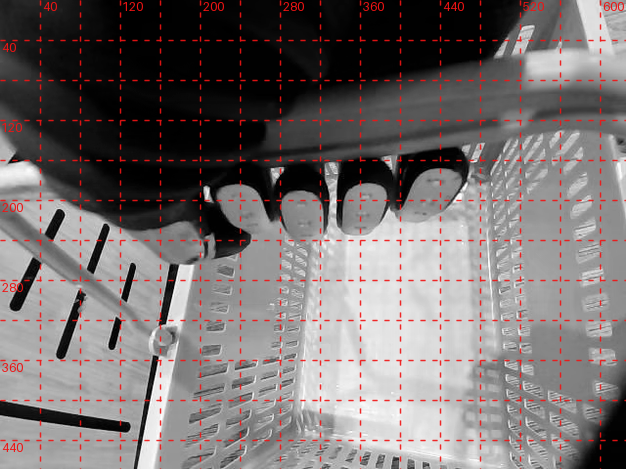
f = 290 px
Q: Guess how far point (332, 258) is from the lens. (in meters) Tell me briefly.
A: Estimated at 0.35m.
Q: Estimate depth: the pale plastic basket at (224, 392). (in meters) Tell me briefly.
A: I'd estimate 0.23m.
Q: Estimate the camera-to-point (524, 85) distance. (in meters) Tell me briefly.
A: Its depth is about 0.05m.
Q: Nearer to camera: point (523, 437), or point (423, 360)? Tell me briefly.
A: That's point (523, 437).
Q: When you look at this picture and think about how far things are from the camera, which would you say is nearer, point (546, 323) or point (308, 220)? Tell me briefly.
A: Point (308, 220) is the nearer one.
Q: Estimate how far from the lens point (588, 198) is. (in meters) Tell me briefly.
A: The depth is 0.15m.
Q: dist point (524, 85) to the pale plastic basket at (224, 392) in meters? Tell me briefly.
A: My estimate is 0.25m.
